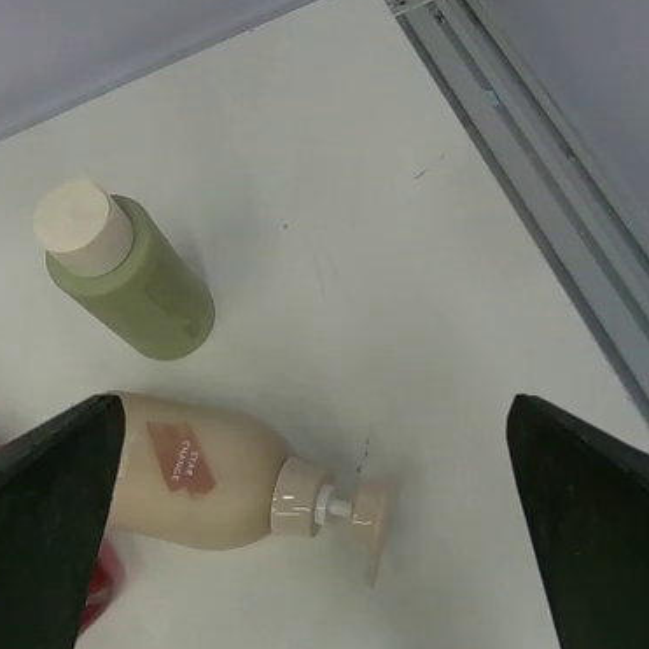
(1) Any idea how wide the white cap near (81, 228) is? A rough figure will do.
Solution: 6cm
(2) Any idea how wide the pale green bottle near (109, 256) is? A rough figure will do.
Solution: 6cm
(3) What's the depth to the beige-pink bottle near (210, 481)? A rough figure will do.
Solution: 40cm
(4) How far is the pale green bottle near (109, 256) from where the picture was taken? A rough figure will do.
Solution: 39cm
